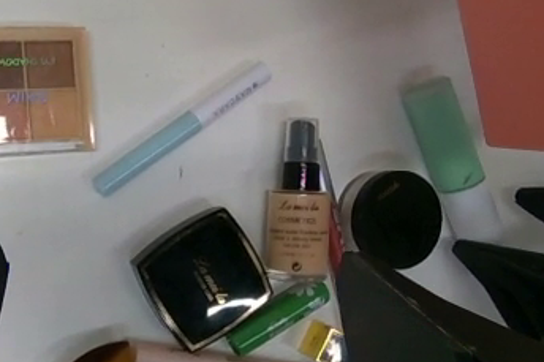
If the arm adds an item to the right end of the row formed by the green tube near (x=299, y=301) and the square black compact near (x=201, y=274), which one does it go next to, the square black compact or the green tube?
The green tube.
If the green tube were slid straight toward the square black compact, would it move left or right across the image?
Left.
